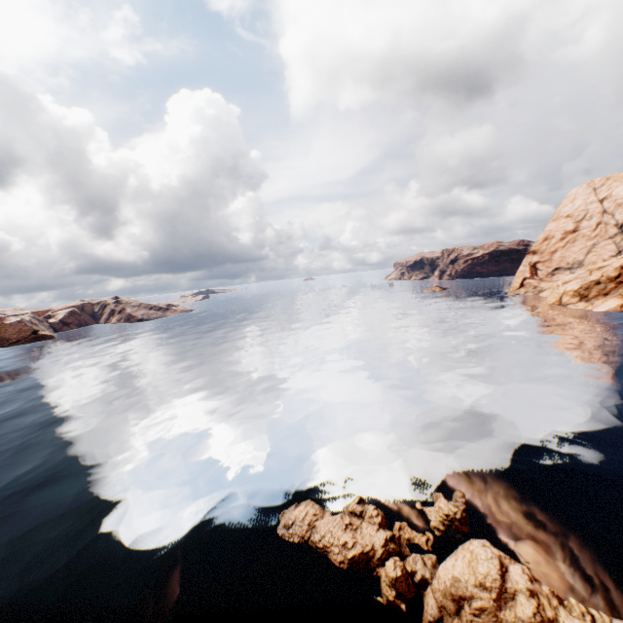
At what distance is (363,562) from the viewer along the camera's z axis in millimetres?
13195

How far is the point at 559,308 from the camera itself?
60.2 m

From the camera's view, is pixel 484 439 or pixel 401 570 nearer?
pixel 401 570

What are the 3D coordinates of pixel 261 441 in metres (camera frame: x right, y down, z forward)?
(-3.91, 10.12, 24.27)

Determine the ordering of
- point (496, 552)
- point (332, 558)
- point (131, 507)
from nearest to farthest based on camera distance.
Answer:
point (496, 552)
point (332, 558)
point (131, 507)

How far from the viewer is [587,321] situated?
48.2 meters

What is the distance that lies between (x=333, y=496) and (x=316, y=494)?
0.98m

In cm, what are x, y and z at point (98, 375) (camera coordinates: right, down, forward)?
(-3363, 1008, 4925)

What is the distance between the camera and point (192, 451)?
78.8 feet

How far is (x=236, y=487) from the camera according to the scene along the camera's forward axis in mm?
19312

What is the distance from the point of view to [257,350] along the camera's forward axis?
5338cm

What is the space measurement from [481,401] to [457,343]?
1939 centimetres

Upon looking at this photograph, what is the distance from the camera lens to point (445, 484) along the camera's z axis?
17.6 m

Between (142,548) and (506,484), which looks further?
(506,484)

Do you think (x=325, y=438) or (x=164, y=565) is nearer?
(x=164, y=565)

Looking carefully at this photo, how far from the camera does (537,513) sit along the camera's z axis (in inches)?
591

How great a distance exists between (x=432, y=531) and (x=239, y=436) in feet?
51.8

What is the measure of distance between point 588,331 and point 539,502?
39105 millimetres

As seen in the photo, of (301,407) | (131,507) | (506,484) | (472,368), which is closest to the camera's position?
(506,484)

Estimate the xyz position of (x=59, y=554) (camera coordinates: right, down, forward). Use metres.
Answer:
(-12.75, 12.30, 15.78)

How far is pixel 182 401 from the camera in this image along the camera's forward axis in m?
34.2

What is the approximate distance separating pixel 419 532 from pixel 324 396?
56.6 feet

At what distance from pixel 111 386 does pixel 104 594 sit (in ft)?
113
